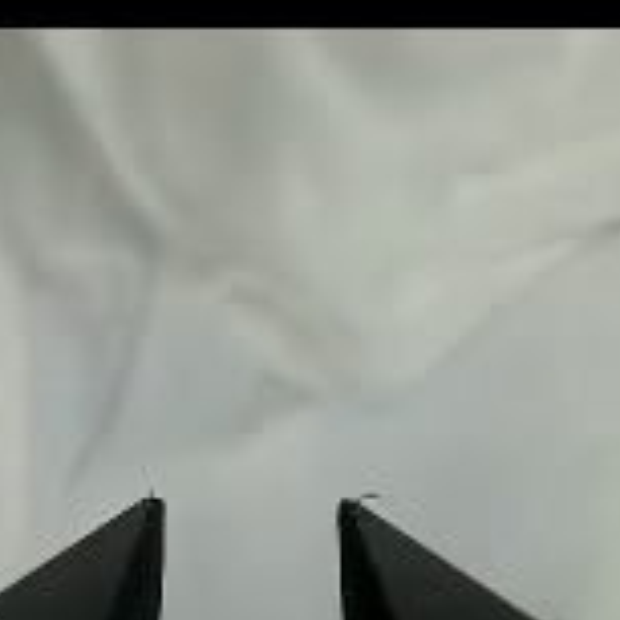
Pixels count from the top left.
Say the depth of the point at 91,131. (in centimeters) 19.2
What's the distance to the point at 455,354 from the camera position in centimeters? 27.8
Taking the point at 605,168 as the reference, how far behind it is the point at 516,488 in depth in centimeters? 4.3
